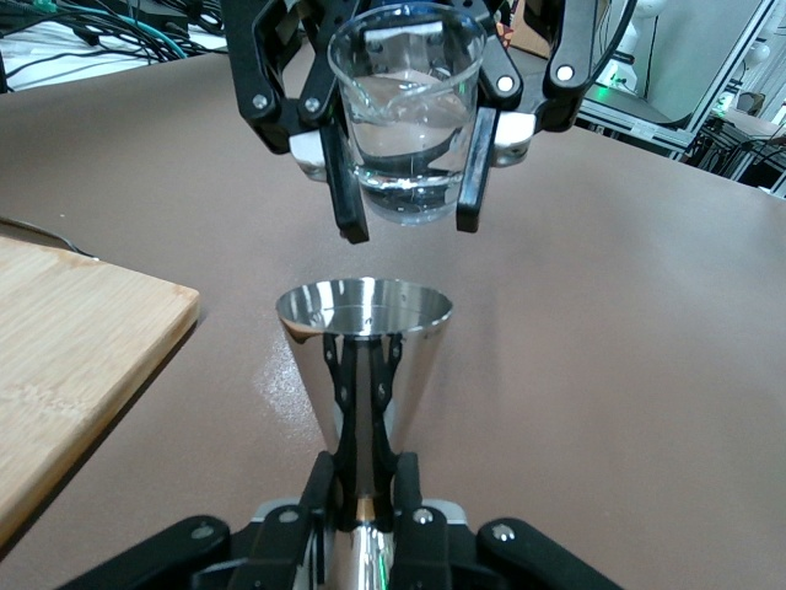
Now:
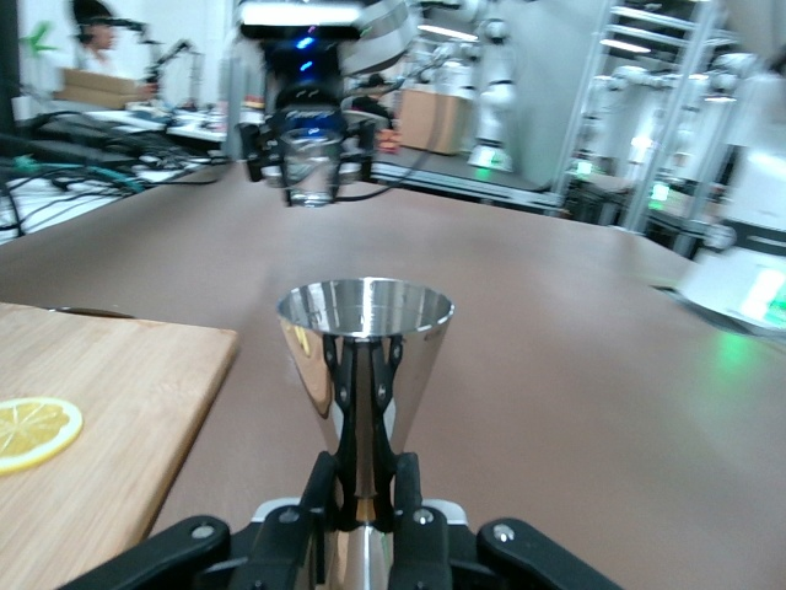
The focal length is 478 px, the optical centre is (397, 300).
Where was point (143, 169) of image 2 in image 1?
[196, 30]
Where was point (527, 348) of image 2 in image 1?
[628, 371]
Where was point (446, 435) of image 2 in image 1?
hidden
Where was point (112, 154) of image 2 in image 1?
[162, 6]
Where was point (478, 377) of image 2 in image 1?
[547, 420]
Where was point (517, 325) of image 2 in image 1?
[618, 327]
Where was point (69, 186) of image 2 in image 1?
[99, 38]
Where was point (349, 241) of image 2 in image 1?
hidden
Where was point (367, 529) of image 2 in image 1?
moved
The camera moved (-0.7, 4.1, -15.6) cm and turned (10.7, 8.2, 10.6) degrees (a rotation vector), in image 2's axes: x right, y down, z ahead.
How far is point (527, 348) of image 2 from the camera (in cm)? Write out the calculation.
Match in image 1: (628, 371)
Lens distortion: small
With the camera's turn undone = (628, 371) rotated by (-10.7, -8.2, -10.6) degrees = (572, 421)
Disparity in y = 421 − 348 = 73 px
Pixels from centre = 421 − 300 = 121 px
Depth = (focal length × move down − pixels from centre × move ahead) ÷ disparity = (478 × 4.1 − 121 × (-15.6)) ÷ 73 = (1959.8 − (-1887.6)) ÷ 73 = 3847.4 ÷ 73 = 52.7 cm
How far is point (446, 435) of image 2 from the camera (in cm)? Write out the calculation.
Match in image 1: hidden, so can't triangulate
Estimated depth ≈ 35.1 cm
